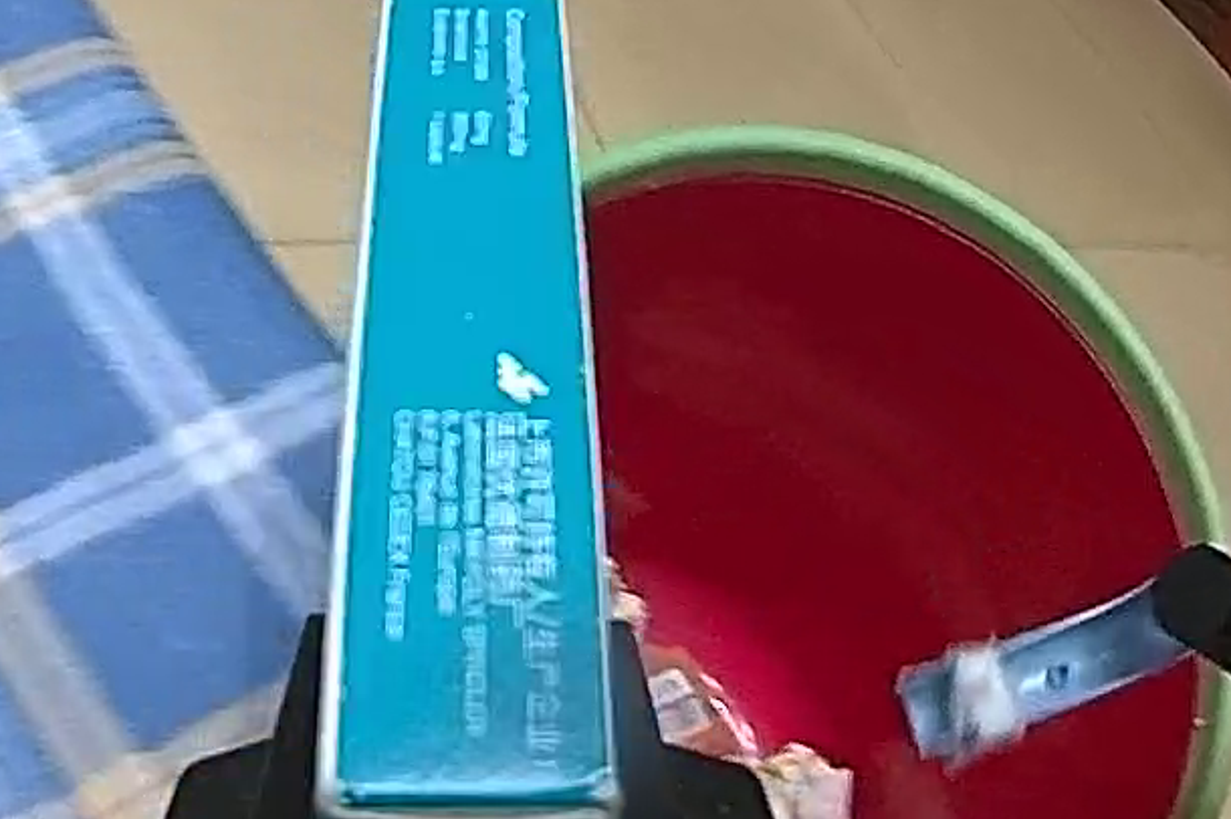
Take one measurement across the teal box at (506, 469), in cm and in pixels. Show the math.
Real span ~ 1.9 cm
Opposite edges: (342, 469), (598, 469)
Apparent span = 598 - 342 = 256 px
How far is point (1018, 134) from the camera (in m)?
1.503
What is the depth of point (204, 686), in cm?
18.4
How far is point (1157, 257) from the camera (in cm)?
142.8
